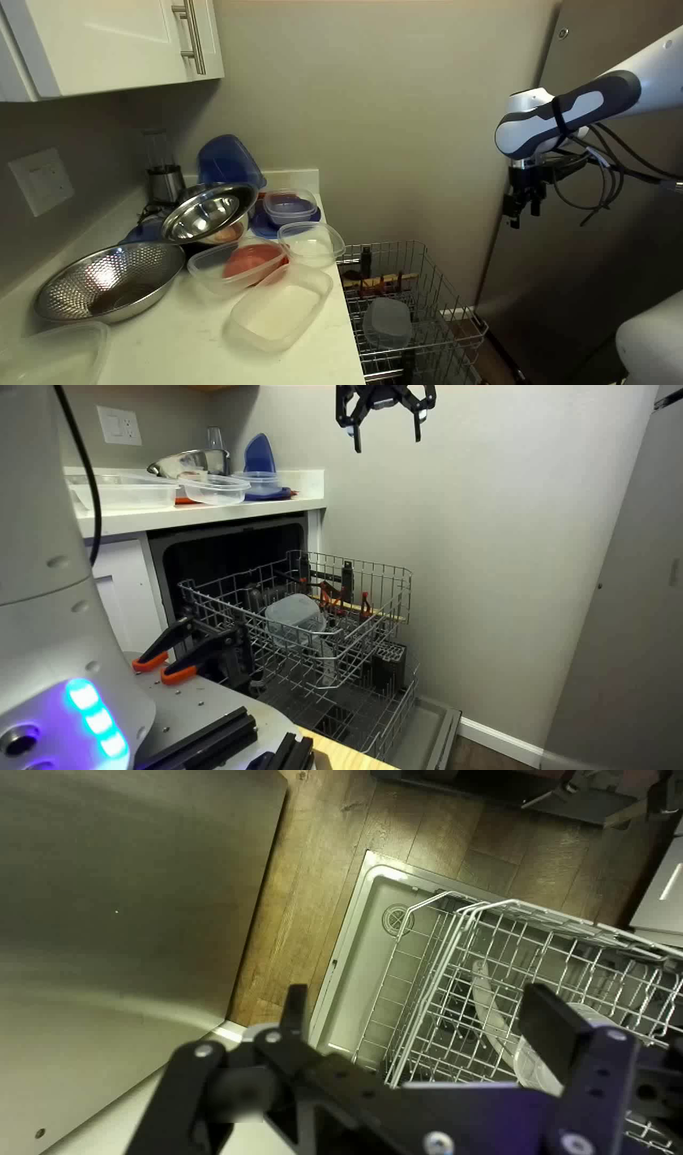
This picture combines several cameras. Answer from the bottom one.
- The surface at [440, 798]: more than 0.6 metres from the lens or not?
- yes
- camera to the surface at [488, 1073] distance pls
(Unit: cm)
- The camera is 71.9 centimetres from the surface at [488, 1073].
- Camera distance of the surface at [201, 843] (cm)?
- The depth is 74.9 centimetres.
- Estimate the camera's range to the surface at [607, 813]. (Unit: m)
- I'd estimate 0.977 metres.
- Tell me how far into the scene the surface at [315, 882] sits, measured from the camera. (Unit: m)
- Somewhere near 1.181 metres.
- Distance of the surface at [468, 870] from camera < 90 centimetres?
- no
